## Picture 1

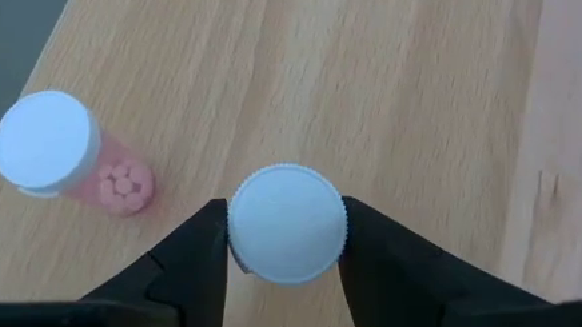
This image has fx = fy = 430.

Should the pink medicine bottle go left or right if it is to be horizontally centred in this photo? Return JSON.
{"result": "right"}
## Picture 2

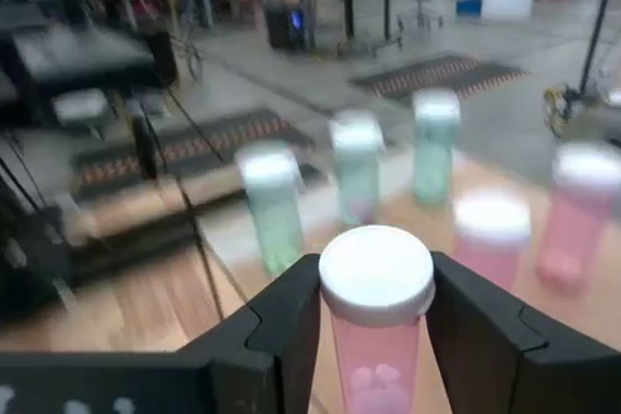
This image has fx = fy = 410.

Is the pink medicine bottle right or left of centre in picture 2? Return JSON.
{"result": "right"}
